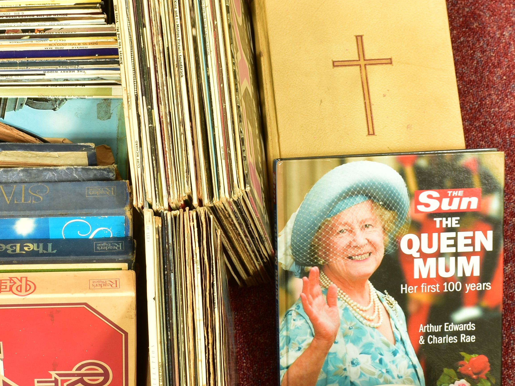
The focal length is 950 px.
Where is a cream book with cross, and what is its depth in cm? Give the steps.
Pixel: (356, 68)
Opposite edges: (254, 47), (458, 87)
Size in the image = sqrt((458 - 254)**2 + (87 - 47)**2) = 208 px
Physical size ~ 20.5 cm
Depth = focal length * physical size / size in the image = 950 * 20.5 / 208 = 93.6 cm
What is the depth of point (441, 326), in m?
0.917
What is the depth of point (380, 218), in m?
0.905
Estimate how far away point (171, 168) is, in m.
0.725
